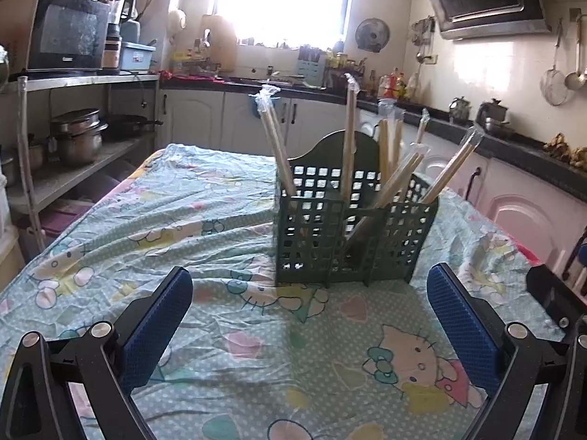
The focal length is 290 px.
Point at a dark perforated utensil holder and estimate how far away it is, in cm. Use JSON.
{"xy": [315, 220], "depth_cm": 28.1}
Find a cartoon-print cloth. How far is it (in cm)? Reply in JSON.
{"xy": [343, 387], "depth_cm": 18.8}
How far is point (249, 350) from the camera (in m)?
0.213
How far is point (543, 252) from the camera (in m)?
0.469
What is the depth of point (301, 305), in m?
0.276
